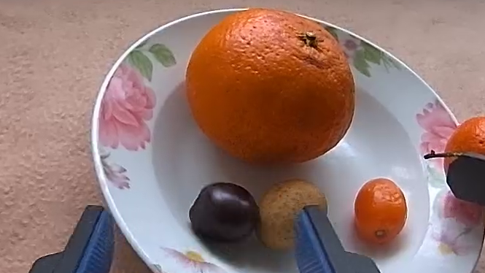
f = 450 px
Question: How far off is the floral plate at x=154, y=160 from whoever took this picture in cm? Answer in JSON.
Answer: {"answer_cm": 17.7}

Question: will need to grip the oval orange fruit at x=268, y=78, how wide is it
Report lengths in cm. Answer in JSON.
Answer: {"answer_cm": 7.0}

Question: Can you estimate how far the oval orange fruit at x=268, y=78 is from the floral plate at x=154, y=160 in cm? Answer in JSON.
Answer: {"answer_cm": 5.5}

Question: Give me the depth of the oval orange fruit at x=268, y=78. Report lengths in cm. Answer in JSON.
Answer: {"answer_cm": 16.6}

